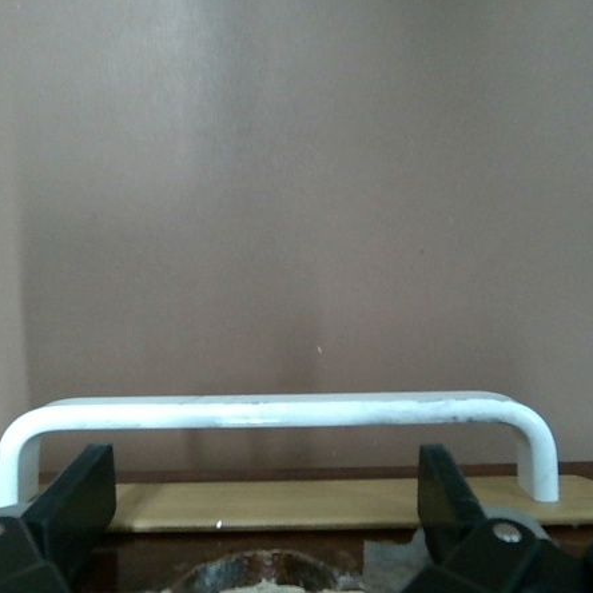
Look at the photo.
[request] how far r the fingers from the white U-shaped handle at (x=350, y=409)
1: 1.0 centimetres 2: 3.8 centimetres 3: 1.9 centimetres 4: 7.6 centimetres
[reply] 2
